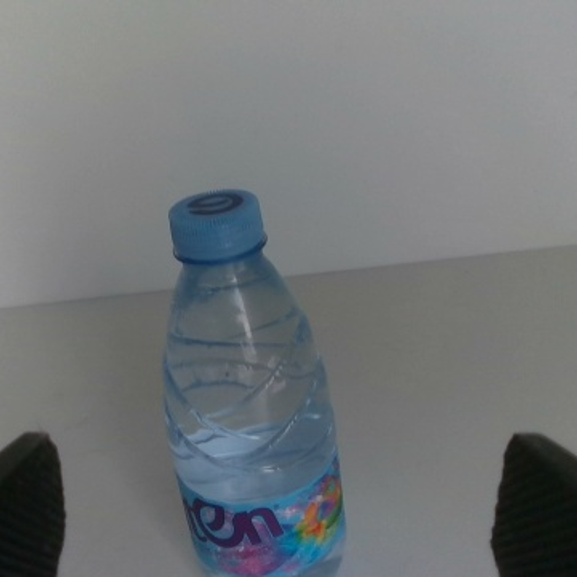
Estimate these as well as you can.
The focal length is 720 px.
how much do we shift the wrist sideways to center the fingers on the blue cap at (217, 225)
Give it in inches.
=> left by 0.6
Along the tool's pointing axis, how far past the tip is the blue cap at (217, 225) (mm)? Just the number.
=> 130
